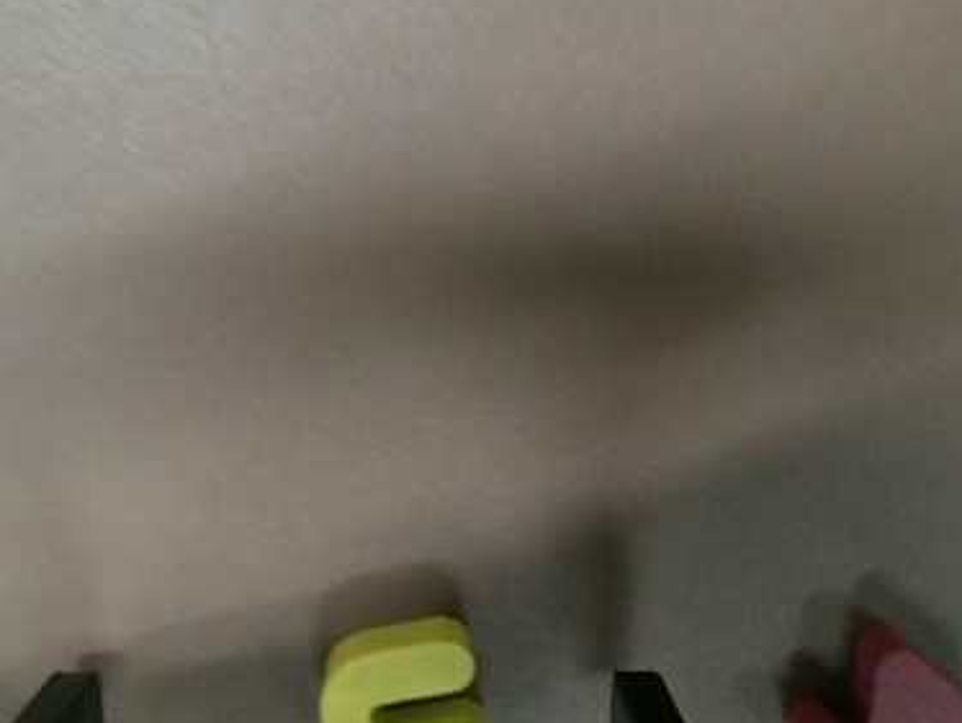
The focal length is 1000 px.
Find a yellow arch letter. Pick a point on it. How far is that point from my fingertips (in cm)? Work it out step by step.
Where the fingertips would meet: at (357, 704), depth ~ 16.4 cm
Yellow arch letter: at (405, 701), depth ~ 15.6 cm
Forward = object depth - fingertip depth = 15.6 - 16.4 = -0.8 cm
Right of the fingertips ~ 0.8 cm
Down from the fingertips ~ -0.4 cm
Straight-line distance = sqrt(forward**2 + right**2 + down**2) = sqrt((-0.8)**2 + 0.8**2 + (-0.4)**2) = 1.2 cm
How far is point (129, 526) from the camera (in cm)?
14.9
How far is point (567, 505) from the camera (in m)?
0.15
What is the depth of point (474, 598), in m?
0.15
